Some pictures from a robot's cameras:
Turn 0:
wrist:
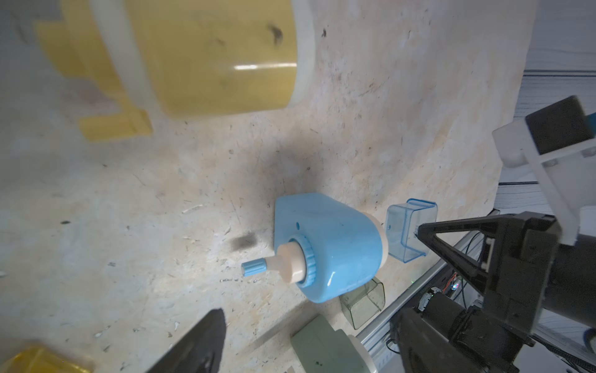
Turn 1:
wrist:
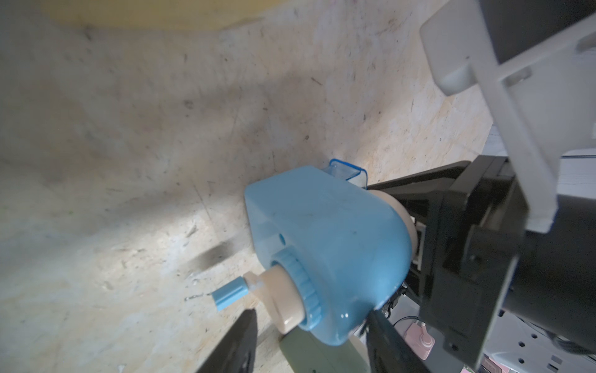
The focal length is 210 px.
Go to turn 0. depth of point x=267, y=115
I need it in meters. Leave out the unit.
0.162
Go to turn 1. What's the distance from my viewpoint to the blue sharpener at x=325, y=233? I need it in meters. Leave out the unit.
0.088
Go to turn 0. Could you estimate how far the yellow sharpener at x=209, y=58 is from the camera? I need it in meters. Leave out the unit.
0.067
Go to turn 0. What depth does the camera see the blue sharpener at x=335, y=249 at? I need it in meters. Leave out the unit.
0.135
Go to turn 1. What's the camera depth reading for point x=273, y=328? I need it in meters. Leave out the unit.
0.195
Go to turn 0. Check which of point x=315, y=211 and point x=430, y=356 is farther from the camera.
point x=315, y=211
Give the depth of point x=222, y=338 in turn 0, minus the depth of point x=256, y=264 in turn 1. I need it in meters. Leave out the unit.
-0.061
